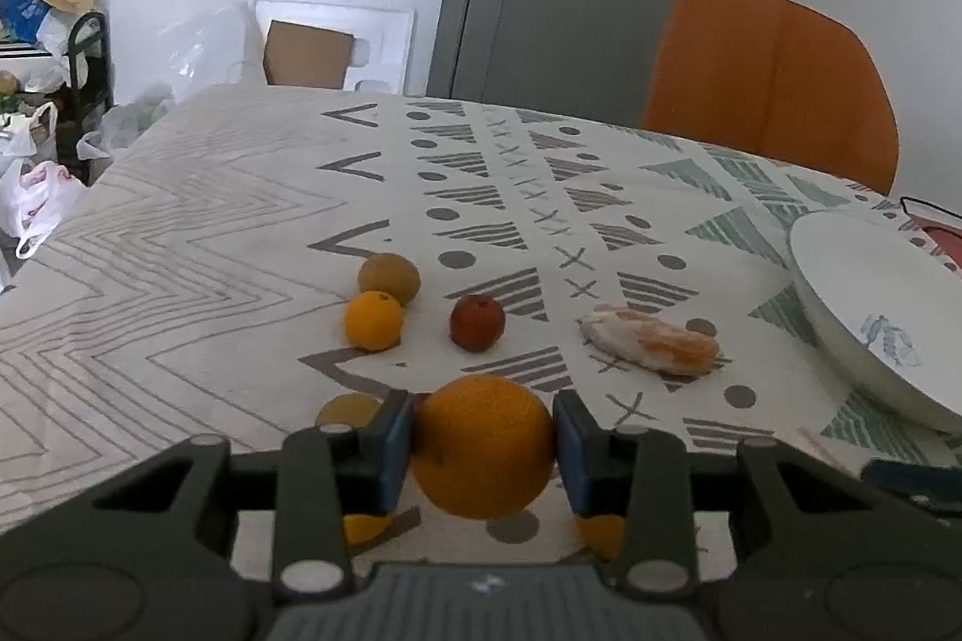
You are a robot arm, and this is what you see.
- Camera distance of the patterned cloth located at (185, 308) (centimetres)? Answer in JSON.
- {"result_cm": 23.6}
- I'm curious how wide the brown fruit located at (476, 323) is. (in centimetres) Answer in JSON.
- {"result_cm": 2.4}
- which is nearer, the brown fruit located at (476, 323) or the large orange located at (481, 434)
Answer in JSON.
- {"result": "large orange"}
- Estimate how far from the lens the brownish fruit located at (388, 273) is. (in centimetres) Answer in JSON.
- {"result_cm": 25.8}
